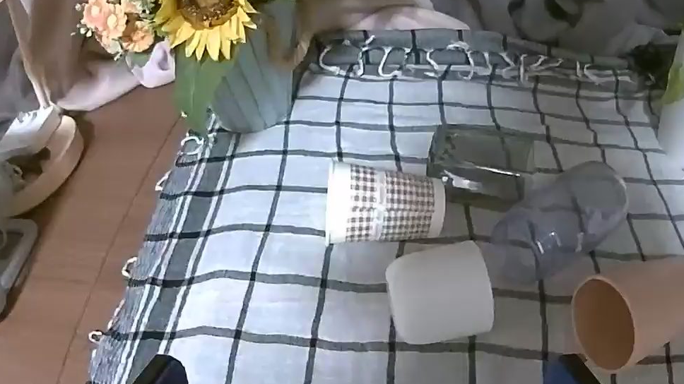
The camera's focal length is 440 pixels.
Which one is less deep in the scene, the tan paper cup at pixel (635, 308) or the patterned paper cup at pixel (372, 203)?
The tan paper cup, it seems.

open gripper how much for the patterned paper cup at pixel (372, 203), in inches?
Probably around 2.2 inches.

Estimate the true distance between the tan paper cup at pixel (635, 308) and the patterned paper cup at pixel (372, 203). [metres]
They're about 0.211 metres apart.

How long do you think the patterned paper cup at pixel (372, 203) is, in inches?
Around 3.7 inches long.

